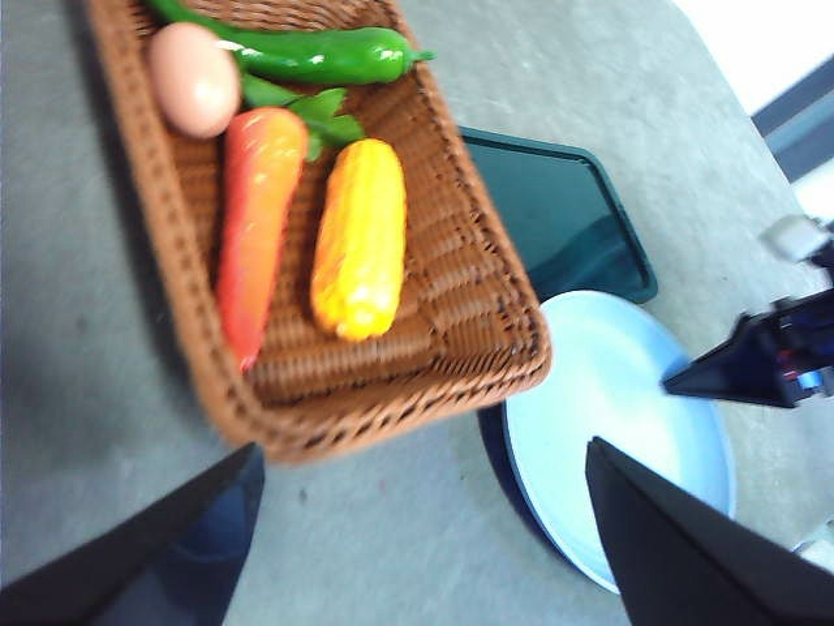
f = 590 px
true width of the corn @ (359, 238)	4.7 centimetres
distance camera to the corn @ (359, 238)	30.1 centimetres
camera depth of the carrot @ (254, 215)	29.0 centimetres
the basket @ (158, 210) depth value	23.8 centimetres
